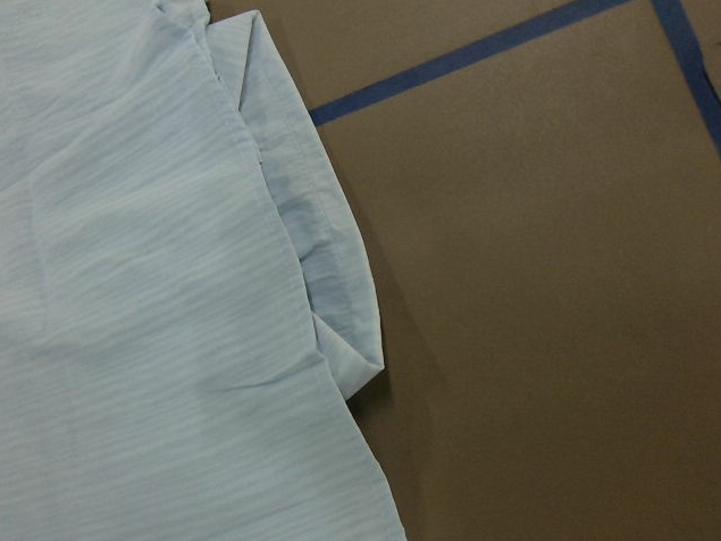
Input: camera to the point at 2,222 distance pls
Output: I'd estimate 30.5 centimeters.
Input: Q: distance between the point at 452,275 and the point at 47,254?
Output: Estimated: 22.3 centimeters.
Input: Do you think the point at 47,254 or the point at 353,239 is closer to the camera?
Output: Should be the point at 353,239.
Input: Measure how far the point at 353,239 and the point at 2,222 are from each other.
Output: Best guess: 21.6 centimeters.
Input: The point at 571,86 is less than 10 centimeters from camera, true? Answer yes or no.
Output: No.
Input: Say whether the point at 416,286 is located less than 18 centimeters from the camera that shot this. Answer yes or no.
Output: No.
